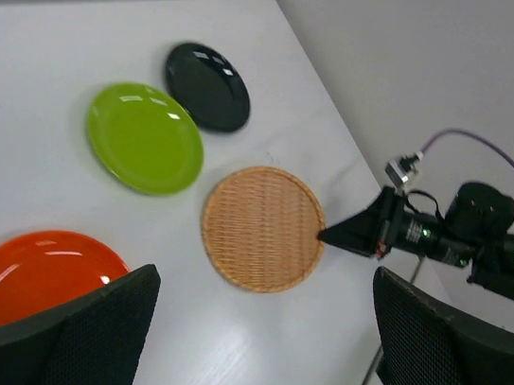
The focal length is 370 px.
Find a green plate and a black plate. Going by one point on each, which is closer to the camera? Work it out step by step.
Green plate: at (144, 137), depth ≈ 46.5 cm
Black plate: at (205, 84), depth ≈ 57.0 cm
Depths: 46.5 < 57.0
Closer: green plate
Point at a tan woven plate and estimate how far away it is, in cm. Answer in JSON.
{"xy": [262, 217], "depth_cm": 56.2}
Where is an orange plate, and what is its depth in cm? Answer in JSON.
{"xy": [42, 270], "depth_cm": 34.6}
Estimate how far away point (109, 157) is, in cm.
42.2
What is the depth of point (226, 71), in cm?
59.8
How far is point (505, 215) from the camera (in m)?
0.44
